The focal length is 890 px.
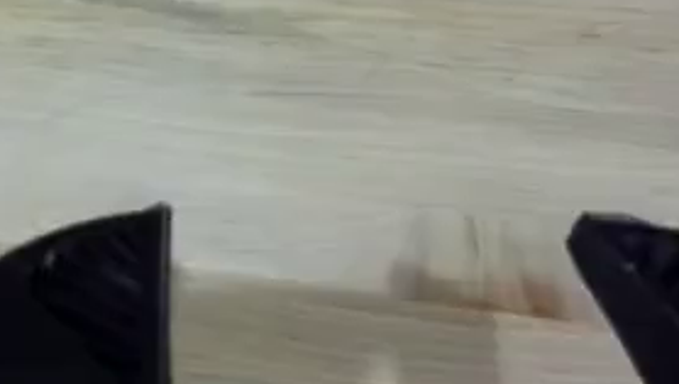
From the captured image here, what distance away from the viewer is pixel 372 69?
46.5 centimetres

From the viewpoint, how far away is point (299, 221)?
44.3 centimetres

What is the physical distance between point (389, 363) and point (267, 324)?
0.197ft

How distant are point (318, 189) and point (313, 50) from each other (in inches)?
2.89

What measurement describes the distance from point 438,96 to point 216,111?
0.11 metres

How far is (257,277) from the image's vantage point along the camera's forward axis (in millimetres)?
434

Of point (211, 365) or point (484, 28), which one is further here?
point (484, 28)

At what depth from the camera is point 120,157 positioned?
0.44m

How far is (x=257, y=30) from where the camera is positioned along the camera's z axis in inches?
18.12

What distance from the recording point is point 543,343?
449 mm

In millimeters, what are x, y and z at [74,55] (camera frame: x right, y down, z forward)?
(-136, -71, 443)

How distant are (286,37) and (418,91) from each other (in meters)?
0.07

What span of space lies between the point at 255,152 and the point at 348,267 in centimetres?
7.3

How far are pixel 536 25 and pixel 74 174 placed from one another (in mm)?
249

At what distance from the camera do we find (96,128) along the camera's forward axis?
437 mm

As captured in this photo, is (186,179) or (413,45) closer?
(186,179)

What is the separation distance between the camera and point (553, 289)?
1.492 feet

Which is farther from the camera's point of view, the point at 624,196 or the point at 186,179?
the point at 624,196

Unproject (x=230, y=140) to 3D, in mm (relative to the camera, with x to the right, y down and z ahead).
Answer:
(-55, -26, 446)

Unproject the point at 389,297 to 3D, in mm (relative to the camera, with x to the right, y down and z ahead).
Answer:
(23, 50, 442)

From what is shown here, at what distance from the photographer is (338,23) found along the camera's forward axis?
46.7 centimetres

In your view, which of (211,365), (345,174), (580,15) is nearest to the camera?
(211,365)

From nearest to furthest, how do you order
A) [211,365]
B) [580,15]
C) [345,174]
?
[211,365]
[345,174]
[580,15]
